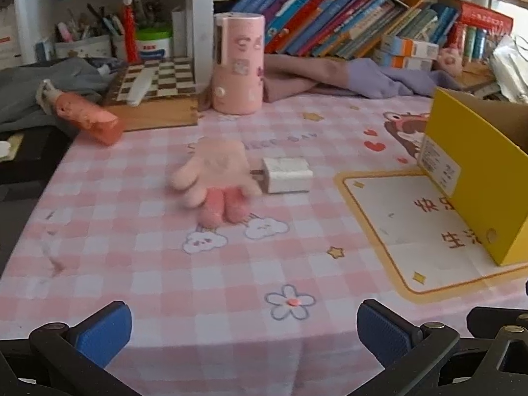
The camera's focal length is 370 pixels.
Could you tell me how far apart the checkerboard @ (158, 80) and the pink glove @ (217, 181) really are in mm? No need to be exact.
292 millimetres
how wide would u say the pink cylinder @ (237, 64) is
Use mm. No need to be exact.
72 millimetres
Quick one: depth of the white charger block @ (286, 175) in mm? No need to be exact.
391 millimetres
